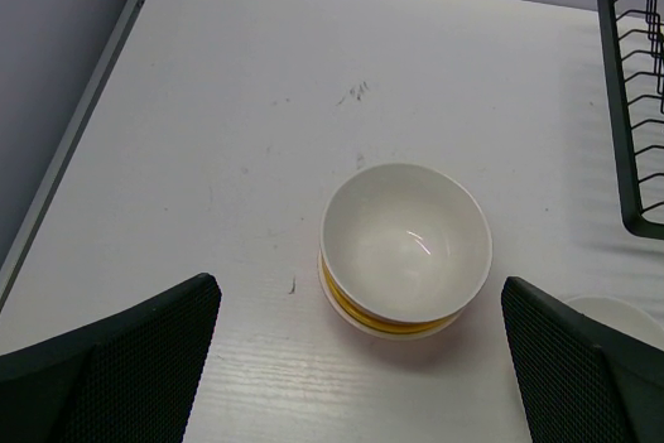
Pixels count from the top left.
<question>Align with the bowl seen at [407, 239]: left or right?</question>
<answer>right</answer>
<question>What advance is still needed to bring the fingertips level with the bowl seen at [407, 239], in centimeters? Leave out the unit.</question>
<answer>15.0</answer>
